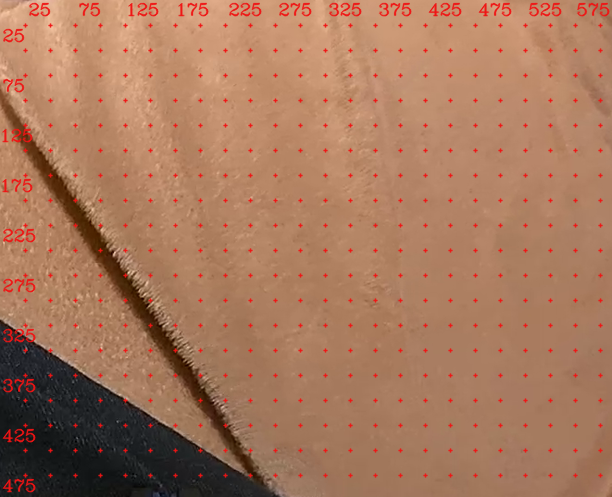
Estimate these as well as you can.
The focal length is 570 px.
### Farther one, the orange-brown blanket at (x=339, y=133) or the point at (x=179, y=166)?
Farther: the orange-brown blanket at (x=339, y=133)

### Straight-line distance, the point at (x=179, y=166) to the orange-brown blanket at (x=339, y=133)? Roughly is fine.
Around 71 millimeters, point to point.

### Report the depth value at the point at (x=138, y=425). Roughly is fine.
The camera is 124 millimeters from the point at (x=138, y=425).

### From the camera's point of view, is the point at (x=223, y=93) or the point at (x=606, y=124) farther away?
The point at (x=606, y=124) is farther.

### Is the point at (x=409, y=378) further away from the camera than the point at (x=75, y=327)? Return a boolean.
true

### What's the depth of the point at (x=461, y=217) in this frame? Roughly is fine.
I'd estimate 236 millimeters.

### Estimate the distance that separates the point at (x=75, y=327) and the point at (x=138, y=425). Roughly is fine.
approx 31 millimeters

